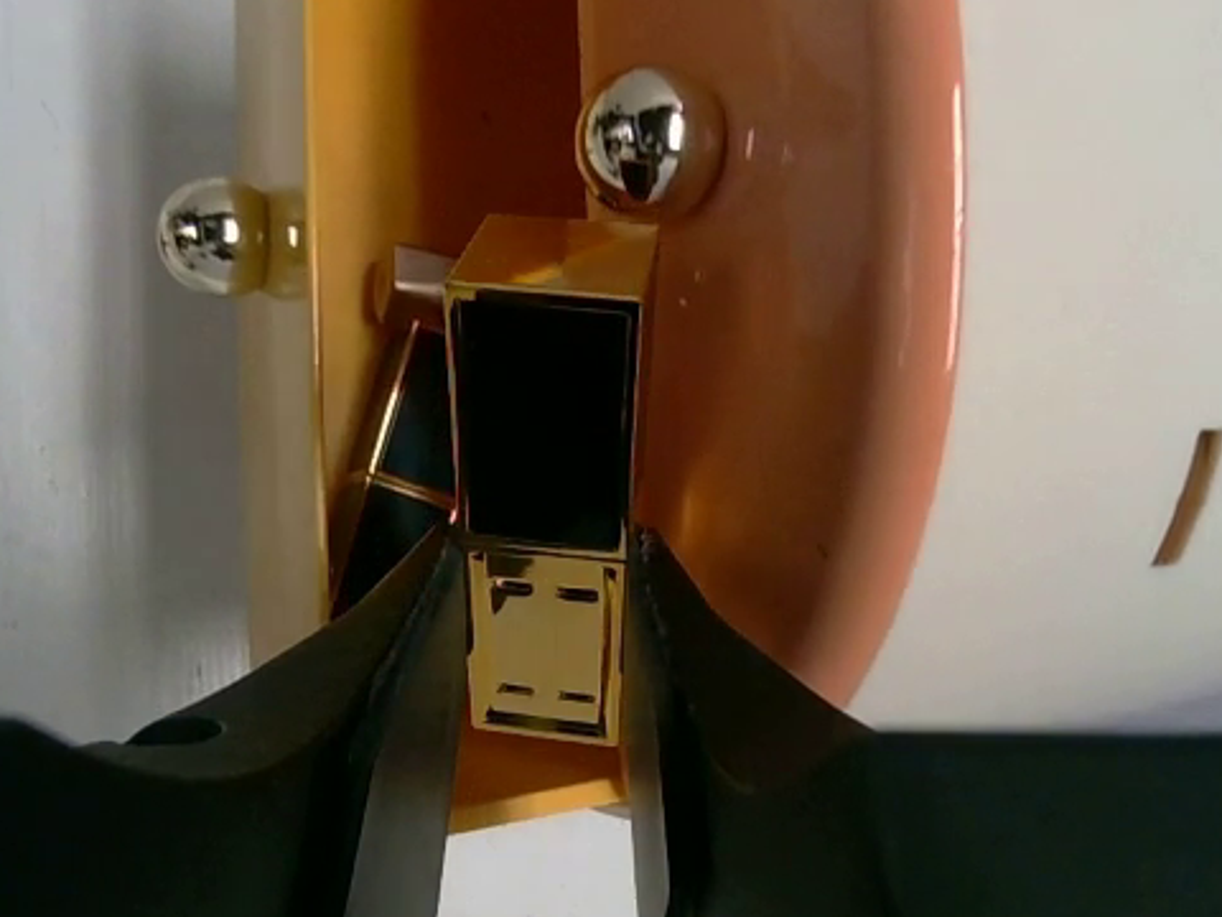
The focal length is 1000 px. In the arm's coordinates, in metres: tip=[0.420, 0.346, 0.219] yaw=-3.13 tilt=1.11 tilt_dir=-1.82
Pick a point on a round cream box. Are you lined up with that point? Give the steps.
Round cream box: at (1200, 197)
Spot straight below the gripper: (546, 551)
Offset right in the picture: about 0.074 m
Offset up in the picture: about 0.048 m
Picture right, in the arm's axes = (cos(yaw), sin(yaw)) = (cos(-3.13), sin(-3.13)) = (-1.000, -0.012)
Picture up, in the arm's axes = (-sin(yaw), cos(yaw)) = (0.012, -1.000)
Move = offset right * picture right + offset up * picture up = 0.074 * (-1.000, -0.012) + 0.048 * (0.012, -1.000) = (-0.073, -0.049) m
Goal = tip + move = (0.420, 0.346) + (-0.073, -0.049) = (0.347, 0.297) m
Length of the move = sqrt((-0.073)^2 + (-0.049)^2) = 0.088 m
Lined up (within 0.02 m)? 0.088 >= 0.02, so no
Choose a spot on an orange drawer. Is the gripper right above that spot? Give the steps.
Orange drawer: at (818, 324)
Spot straight below the gripper: (546, 551)
Offset right in the picture: about 0.022 m
Offset up in the picture: about 0.028 m
Picture right, in the arm's axes = (cos(yaw), sin(yaw)) = (cos(-3.13), sin(-3.13)) = (-1.000, -0.012)
Picture up, in the arm's axes = (-sin(yaw), cos(yaw)) = (0.012, -1.000)
Move = offset right * picture right + offset up * picture up = 0.022 * (-1.000, -0.012) + 0.028 * (0.012, -1.000) = (-0.022, -0.028) m
Goal = tip + move = (0.420, 0.346) + (-0.022, -0.028) = (0.398, 0.318) m
Length of the move = sqrt((-0.022)^2 + (-0.028)^2) = 0.036 m
Lined up (within 0.02 m)? 0.036 >= 0.02, so no
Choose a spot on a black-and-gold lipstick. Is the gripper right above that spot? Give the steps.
Black-and-gold lipstick: at (543, 421)
Spot straight below the gripper: (546, 551)
Offset right in the picture: about -0.011 m
Offset up in the picture: about 0.014 m
Picture right, in the arm's axes = (cos(yaw), sin(yaw)) = (cos(-3.13), sin(-3.13)) = (-1.000, -0.012)
Picture up, in the arm's axes = (-sin(yaw), cos(yaw)) = (0.012, -1.000)
Move = offset right * picture right + offset up * picture up = -0.011 * (-1.000, -0.012) + 0.014 * (0.012, -1.000) = (0.011, -0.014) m
Goal = tip + move = (0.420, 0.346) + (0.011, -0.014) = (0.431, 0.332) m
Length of the move = sqrt(0.011^2 + (-0.014)^2) = 0.018 m
Lined up (within 0.02 m)? 0.018 < 0.02, so yes
